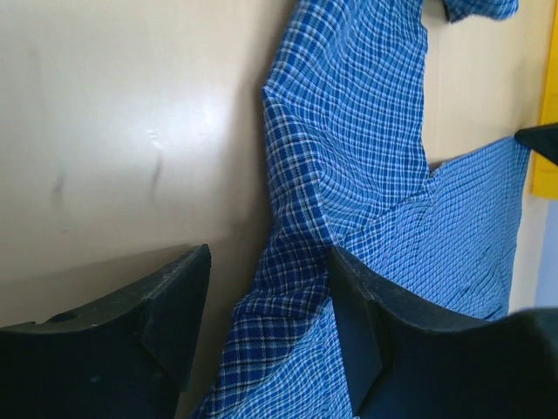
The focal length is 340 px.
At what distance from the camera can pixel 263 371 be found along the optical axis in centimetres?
13.4

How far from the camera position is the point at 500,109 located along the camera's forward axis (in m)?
0.404

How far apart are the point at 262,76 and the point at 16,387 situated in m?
0.147

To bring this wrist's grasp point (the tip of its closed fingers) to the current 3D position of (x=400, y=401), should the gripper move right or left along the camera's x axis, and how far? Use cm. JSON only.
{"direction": "right", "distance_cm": 3.0}

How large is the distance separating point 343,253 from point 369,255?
0.104 metres

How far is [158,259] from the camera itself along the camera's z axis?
5.46 inches

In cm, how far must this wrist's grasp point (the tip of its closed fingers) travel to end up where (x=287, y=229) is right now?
1.3

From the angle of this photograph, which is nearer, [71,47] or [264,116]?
[71,47]

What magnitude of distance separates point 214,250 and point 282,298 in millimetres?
38

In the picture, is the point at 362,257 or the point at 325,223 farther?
the point at 362,257

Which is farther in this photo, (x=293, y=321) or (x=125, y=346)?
(x=293, y=321)

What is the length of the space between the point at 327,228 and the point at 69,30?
11.5 cm

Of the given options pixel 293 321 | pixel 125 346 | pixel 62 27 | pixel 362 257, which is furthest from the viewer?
pixel 362 257

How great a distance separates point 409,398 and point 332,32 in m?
0.161

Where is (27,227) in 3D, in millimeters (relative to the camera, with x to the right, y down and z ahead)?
(-80, 4, 107)

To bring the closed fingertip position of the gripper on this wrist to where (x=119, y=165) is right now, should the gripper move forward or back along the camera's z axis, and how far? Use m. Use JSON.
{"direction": "back", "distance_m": 0.027}

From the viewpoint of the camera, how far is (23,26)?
0.099 meters

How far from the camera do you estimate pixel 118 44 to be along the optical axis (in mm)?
116

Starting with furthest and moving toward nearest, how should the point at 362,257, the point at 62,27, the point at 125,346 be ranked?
the point at 362,257, the point at 62,27, the point at 125,346

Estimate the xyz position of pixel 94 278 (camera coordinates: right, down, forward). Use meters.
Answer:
(-0.068, 0.023, 0.123)

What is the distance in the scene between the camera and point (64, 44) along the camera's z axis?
106mm

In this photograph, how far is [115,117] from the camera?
11.9 cm

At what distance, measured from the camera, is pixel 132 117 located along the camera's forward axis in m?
0.123

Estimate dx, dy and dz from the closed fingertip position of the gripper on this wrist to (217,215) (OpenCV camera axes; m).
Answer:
(-0.023, -0.016, 0.005)

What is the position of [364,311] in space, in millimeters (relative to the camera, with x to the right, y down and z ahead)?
(21, 24, 85)

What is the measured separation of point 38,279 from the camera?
0.111m

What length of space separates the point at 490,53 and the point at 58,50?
401 millimetres
